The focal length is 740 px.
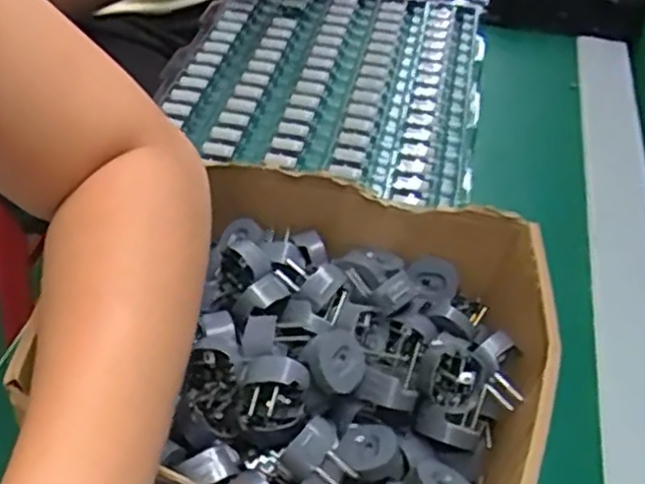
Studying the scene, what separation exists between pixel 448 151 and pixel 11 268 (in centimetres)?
78.5

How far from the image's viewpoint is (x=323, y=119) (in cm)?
53.8

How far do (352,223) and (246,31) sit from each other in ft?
0.945

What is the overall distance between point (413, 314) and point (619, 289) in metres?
0.546

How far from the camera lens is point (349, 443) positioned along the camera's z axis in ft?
1.042

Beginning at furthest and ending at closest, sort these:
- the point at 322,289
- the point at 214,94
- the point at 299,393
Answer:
the point at 214,94, the point at 322,289, the point at 299,393

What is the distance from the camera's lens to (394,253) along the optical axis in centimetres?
40.6

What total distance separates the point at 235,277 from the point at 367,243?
0.078 meters

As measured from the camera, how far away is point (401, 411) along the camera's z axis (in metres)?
0.325

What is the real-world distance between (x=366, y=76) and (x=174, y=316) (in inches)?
14.64

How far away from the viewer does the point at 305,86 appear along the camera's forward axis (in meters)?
0.566

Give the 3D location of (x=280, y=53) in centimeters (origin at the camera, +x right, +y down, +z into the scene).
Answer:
(-3.5, -15.1, 60.3)

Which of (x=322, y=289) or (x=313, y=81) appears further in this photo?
(x=313, y=81)

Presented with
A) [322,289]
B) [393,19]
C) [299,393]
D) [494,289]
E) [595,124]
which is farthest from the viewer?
[595,124]

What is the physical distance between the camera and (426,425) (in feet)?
1.062

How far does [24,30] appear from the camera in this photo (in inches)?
9.87

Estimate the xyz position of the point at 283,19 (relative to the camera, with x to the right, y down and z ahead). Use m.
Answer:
(-0.035, -0.191, 0.648)

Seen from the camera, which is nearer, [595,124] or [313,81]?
[313,81]

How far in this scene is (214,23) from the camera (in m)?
0.636

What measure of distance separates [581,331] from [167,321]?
270 mm

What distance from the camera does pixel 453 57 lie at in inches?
24.65

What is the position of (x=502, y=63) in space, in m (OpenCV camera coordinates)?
(0.147, -0.147, 0.650)

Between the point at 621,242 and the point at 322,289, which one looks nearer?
the point at 322,289
